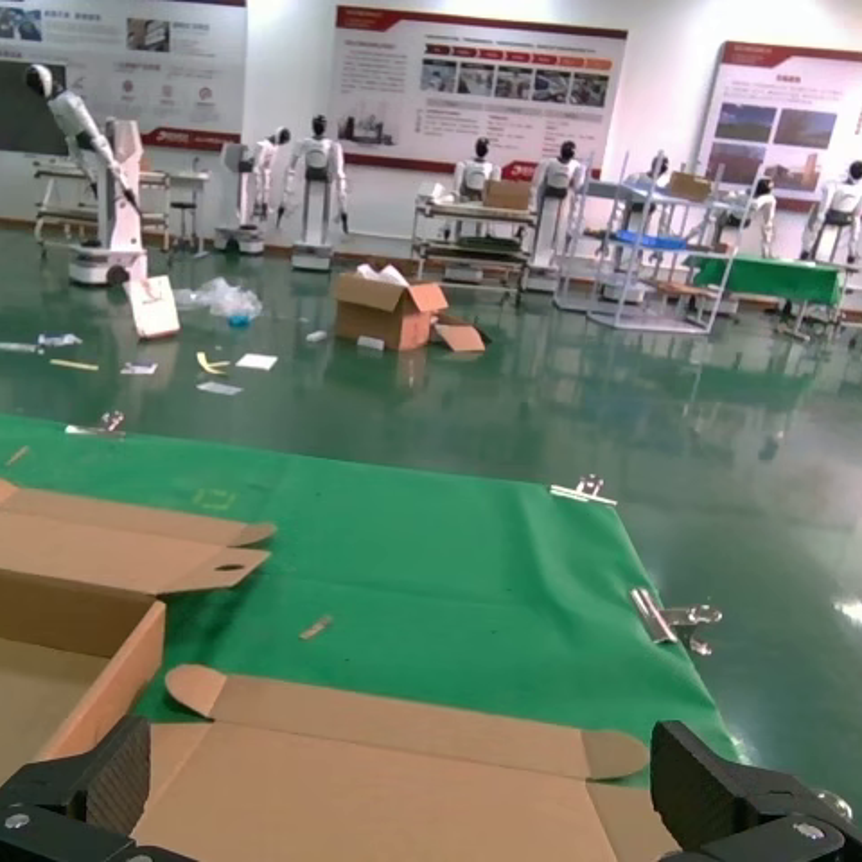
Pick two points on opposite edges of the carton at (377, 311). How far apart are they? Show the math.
Real size ≈ 63.6 cm
Endpoints: (339, 307), (432, 318)
Apparent size = √((432 − 339)² + (318 − 307)²) = 94 px
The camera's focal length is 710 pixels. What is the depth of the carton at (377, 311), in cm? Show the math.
Distance from the camera = focal length × real size / apparent size = 710 × 63.6 / 94 = 480.4 cm
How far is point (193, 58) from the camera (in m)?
6.41
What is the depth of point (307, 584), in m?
0.61
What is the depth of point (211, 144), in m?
6.64
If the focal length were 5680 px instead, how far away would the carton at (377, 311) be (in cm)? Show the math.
Distance from the camera = focal length × real size / apparent size = 5680 × 63.6 / 94 = 3843.1 cm
